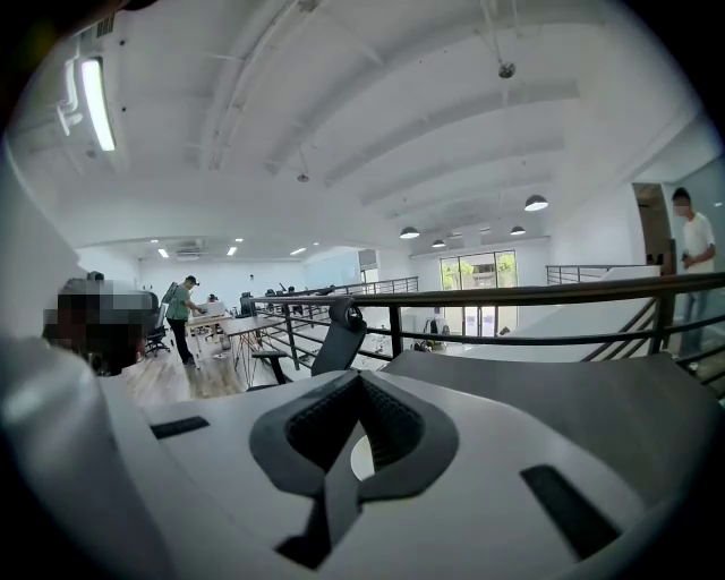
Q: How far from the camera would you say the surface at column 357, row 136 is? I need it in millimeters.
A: Depth: 2607 millimeters.
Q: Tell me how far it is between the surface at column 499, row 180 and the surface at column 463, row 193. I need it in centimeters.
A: approx 108.5 centimeters
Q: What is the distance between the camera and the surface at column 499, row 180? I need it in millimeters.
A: The camera is 3469 millimeters from the surface at column 499, row 180.
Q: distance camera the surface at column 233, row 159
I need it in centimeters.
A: 234.5 centimeters from the camera.
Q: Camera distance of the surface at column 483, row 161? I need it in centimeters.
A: 289.1 centimeters.
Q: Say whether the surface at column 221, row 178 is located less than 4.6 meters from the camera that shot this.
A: yes
